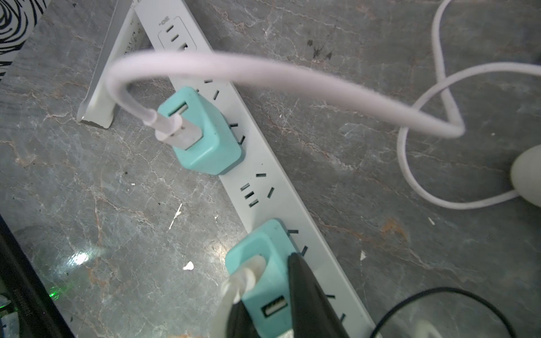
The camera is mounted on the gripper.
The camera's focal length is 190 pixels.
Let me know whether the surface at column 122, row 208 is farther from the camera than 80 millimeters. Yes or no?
yes
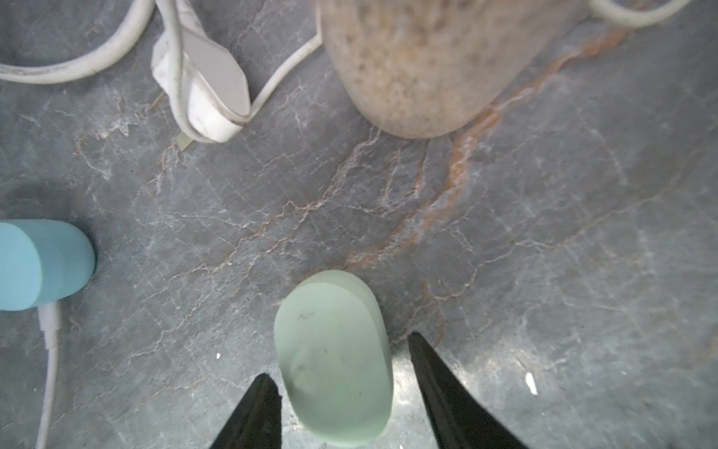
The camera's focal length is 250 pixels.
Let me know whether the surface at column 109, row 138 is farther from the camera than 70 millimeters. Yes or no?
yes
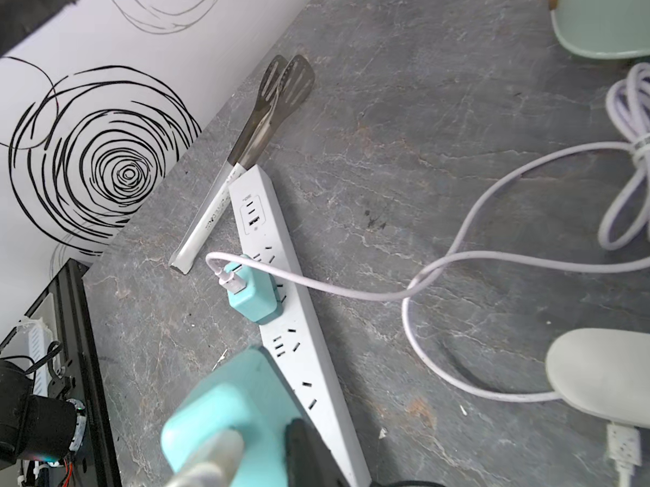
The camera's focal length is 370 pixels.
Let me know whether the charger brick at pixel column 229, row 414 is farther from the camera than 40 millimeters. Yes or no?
yes
